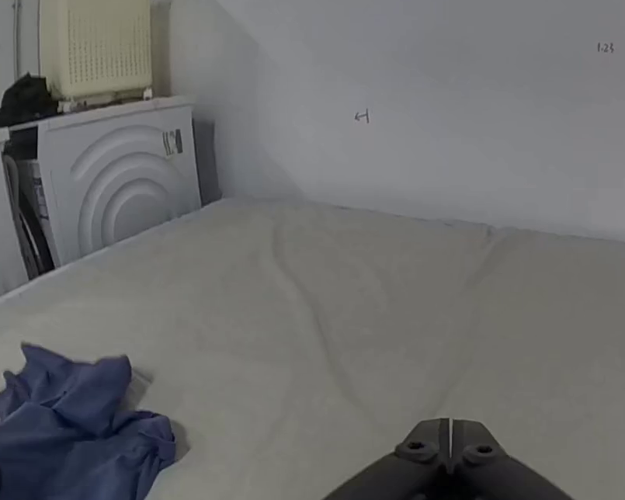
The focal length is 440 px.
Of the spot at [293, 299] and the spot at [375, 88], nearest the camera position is the spot at [293, 299].
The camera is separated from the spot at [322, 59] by 123.2 cm.
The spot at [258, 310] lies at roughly 71.6 cm from the camera.
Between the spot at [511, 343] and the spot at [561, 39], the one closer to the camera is the spot at [511, 343].
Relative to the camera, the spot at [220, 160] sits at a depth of 161.8 cm.
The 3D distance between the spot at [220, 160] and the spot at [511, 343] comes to 131.8 cm.
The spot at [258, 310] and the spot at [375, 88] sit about 74.2 cm from each other.
